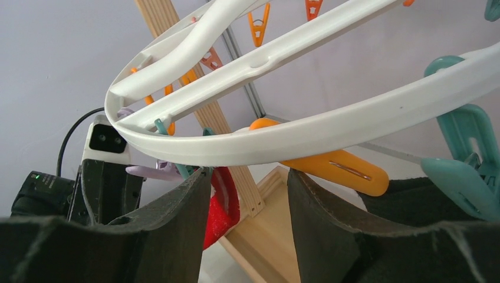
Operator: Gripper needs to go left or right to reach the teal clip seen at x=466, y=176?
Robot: right
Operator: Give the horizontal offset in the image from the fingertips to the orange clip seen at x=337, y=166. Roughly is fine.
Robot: 45 mm right
